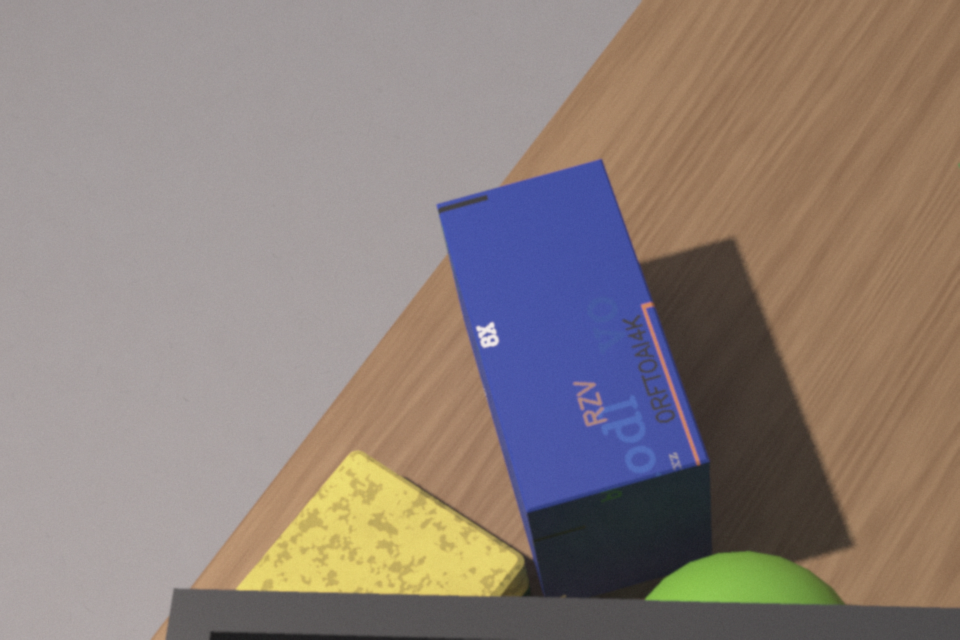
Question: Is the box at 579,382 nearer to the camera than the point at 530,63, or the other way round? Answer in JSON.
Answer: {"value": "box at 579,382"}

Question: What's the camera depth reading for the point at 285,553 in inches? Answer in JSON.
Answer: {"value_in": 25.5}

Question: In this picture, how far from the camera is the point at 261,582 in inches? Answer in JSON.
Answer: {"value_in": 25.3}

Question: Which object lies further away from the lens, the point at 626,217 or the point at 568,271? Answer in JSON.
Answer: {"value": "point at 626,217"}

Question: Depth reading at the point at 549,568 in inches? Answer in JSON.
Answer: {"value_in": 24.8}

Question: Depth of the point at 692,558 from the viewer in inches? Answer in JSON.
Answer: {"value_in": 25.6}

